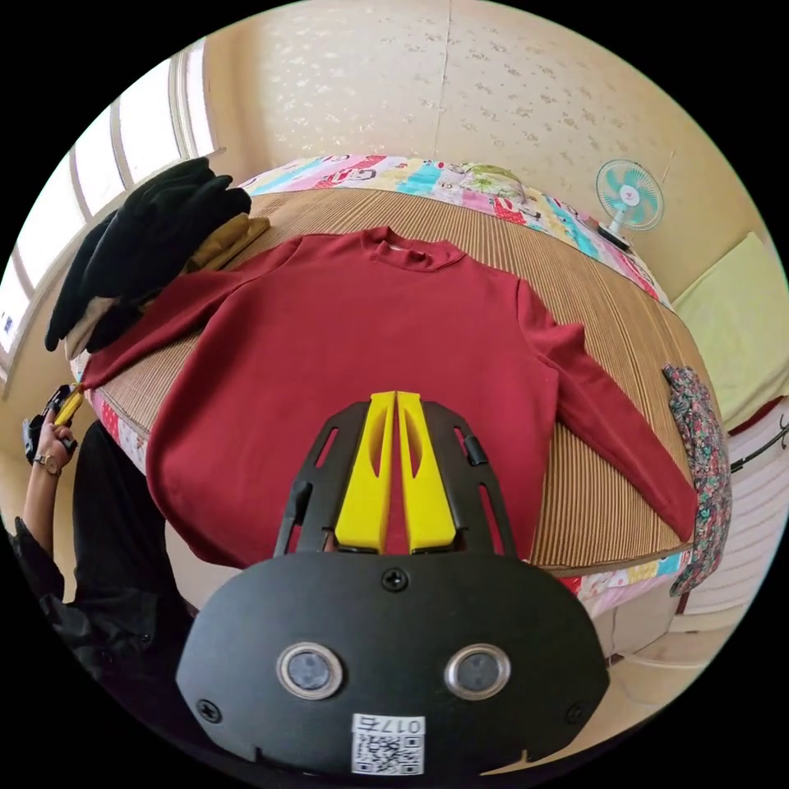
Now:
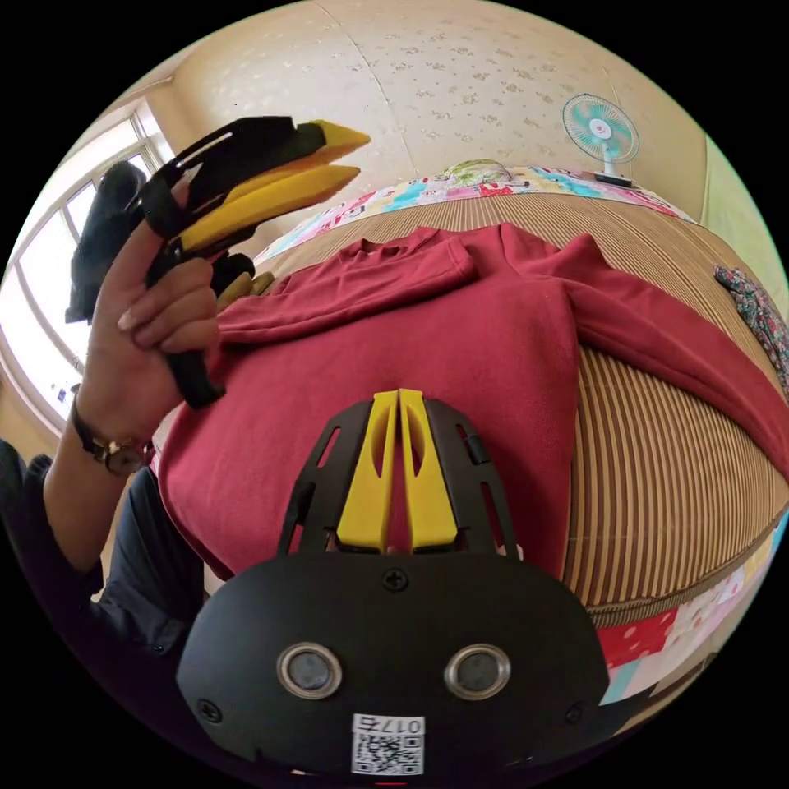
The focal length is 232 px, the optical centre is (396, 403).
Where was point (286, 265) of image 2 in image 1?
[284, 214]
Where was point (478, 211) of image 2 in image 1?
[491, 233]
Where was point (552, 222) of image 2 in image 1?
[552, 278]
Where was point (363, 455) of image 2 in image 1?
moved
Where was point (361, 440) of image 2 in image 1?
moved
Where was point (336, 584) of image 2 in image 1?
on the gripper
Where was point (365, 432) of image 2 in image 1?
moved
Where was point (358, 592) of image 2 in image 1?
on the gripper
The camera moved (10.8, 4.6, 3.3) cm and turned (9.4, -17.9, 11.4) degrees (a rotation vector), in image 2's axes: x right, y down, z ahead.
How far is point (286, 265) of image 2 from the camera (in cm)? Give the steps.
In image 1: (284, 214)
Lens distortion: too large to triangulate
Depth ≈ 57.8 cm
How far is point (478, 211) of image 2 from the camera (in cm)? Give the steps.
In image 1: (491, 233)
Lens distortion: too large to triangulate
Depth ≈ 39.0 cm
